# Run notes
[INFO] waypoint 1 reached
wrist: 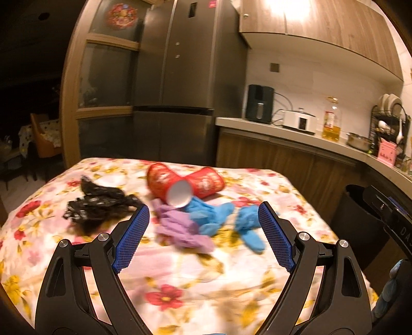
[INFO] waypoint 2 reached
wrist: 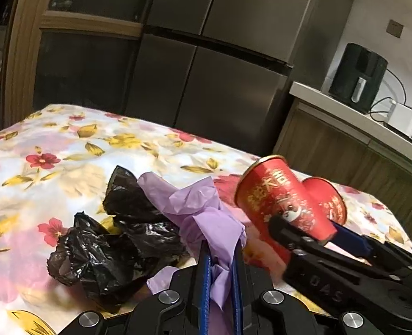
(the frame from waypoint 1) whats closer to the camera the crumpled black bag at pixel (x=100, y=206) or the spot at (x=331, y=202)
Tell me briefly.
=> The crumpled black bag at pixel (x=100, y=206), it seems.
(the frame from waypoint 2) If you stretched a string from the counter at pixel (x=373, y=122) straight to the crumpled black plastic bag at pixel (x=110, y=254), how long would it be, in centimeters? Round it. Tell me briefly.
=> Around 89 centimeters, point to point.
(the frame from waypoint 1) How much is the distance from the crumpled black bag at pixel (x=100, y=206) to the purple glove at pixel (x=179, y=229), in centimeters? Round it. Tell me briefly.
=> They're about 13 centimeters apart.
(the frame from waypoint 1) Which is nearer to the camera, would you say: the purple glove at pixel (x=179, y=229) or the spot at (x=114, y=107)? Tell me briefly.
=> Should be the purple glove at pixel (x=179, y=229).
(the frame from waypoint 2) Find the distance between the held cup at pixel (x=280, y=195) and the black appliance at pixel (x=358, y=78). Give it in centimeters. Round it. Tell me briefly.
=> Somewhere around 106 centimeters.
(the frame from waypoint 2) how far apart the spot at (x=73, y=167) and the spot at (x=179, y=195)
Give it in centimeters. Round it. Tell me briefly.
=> My estimate is 20 centimeters.
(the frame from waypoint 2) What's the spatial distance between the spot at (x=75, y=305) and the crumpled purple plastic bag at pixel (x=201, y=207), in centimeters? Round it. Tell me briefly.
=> Around 11 centimeters, point to point.
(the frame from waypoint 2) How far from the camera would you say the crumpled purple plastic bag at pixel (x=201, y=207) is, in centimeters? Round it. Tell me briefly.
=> Around 12 centimeters.
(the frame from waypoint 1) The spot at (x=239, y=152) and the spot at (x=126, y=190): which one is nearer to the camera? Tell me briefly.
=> Should be the spot at (x=126, y=190).
